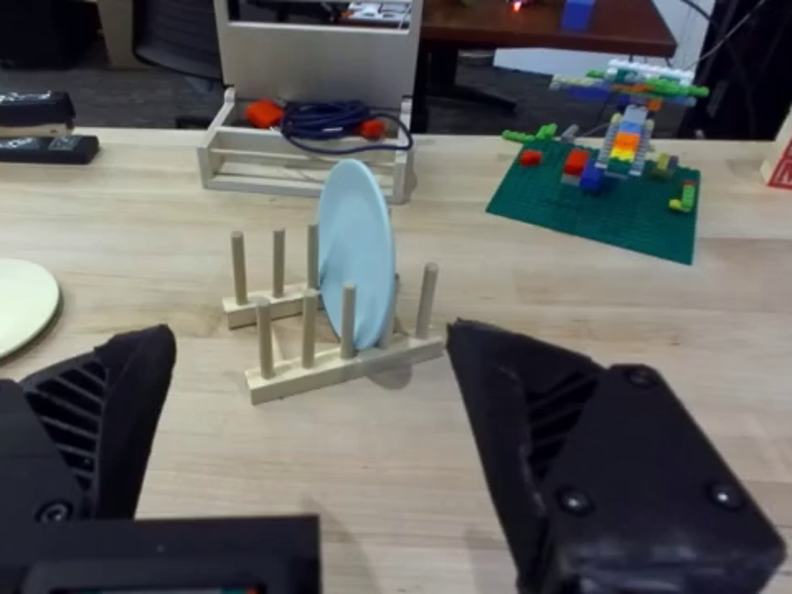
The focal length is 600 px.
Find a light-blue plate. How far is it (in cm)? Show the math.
Pixel: (355, 248)
Endpoints: (357, 160), (357, 348)
Span in pixels = 348 - 160 = 188 px
True span: about 11.0 cm
Depth = focal length * true span / span in pixels = 600 * 11.0 / 188 = 35.1 cm
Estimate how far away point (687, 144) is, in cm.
62.1
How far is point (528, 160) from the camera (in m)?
0.58
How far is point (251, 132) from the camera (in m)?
0.54
